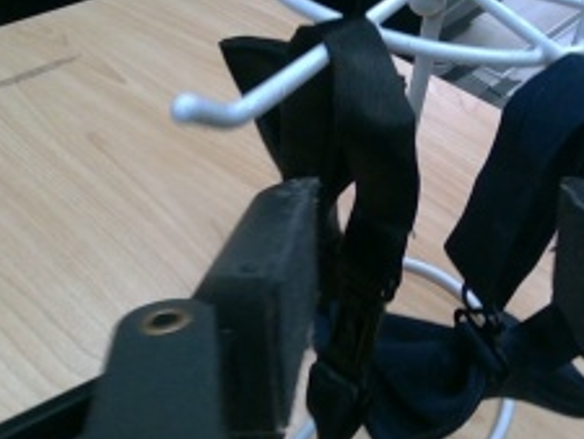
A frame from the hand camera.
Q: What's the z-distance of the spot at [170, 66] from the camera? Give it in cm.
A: Its depth is about 46.0 centimeters.
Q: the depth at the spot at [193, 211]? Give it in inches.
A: The spot at [193, 211] sits about 13.9 inches away.
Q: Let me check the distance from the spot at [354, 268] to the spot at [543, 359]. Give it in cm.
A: That's roughly 7.2 centimeters.
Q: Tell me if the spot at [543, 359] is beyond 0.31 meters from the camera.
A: no
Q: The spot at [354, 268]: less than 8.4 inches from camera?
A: yes
